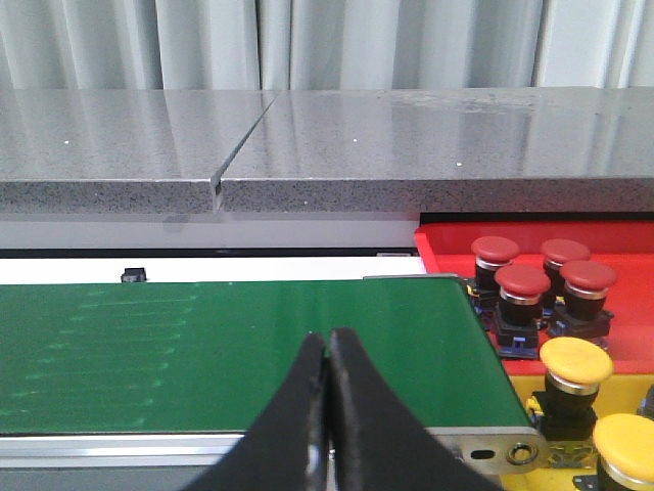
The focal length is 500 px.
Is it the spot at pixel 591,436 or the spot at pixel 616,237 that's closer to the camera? spot at pixel 591,436
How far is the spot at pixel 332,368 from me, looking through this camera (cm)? 9.3
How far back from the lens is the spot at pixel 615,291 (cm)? 49.3
